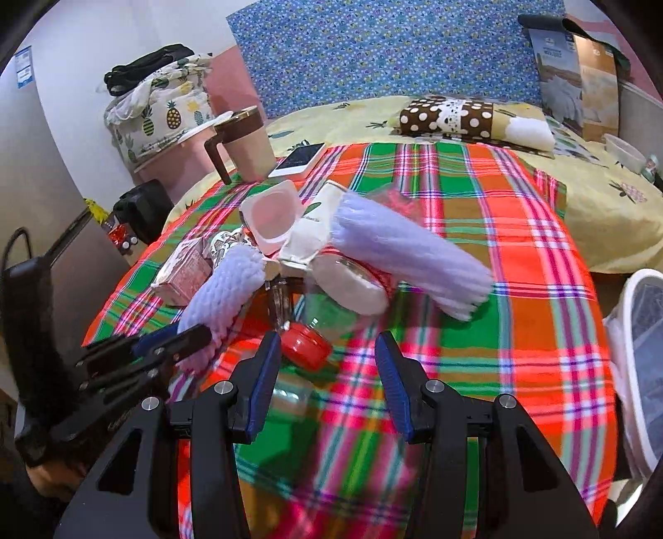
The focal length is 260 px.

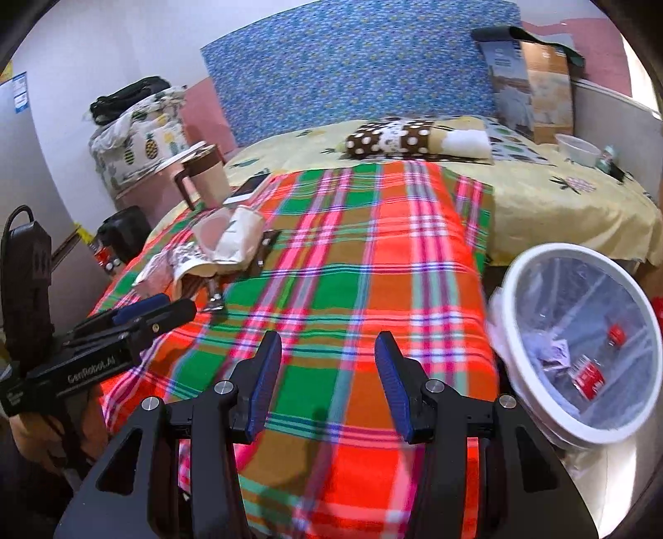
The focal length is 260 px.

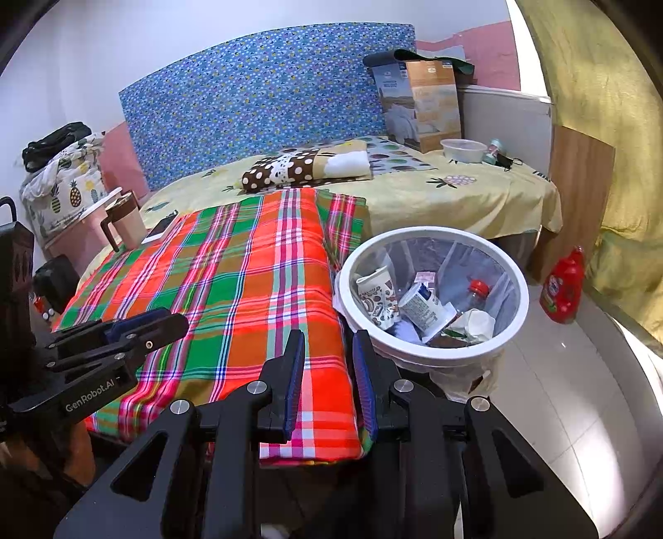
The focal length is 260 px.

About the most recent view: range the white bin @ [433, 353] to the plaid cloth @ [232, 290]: 0.257 m
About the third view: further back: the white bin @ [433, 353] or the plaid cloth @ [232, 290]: The plaid cloth
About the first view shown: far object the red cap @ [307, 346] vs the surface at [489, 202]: The surface at [489, 202]
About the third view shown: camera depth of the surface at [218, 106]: 1.202 m
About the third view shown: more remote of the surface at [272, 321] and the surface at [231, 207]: The surface at [231, 207]
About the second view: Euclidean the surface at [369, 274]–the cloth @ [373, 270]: 0.008 m
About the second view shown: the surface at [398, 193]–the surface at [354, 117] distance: 1.194 m
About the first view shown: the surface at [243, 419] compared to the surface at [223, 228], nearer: The surface at [243, 419]
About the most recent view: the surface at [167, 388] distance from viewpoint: 0.206 m
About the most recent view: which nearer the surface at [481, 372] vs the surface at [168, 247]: The surface at [481, 372]
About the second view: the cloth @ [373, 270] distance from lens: 0.259 m
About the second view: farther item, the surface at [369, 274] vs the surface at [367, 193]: The surface at [367, 193]
